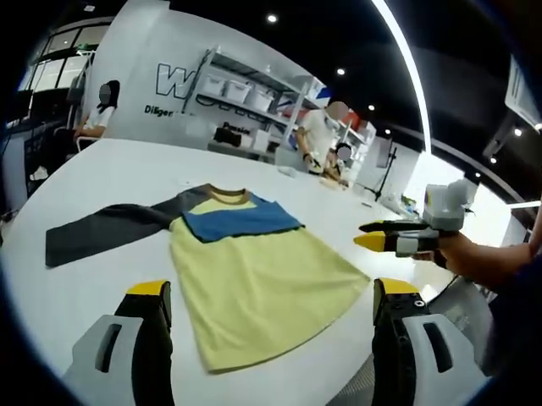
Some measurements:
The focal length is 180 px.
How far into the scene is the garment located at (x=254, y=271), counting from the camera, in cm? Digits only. 27.0
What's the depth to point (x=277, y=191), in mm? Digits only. 741
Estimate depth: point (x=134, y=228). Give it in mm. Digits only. 233
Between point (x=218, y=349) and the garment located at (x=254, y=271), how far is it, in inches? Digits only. 5.8
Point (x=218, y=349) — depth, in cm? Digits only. 13.2
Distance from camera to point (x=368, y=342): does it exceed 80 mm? yes
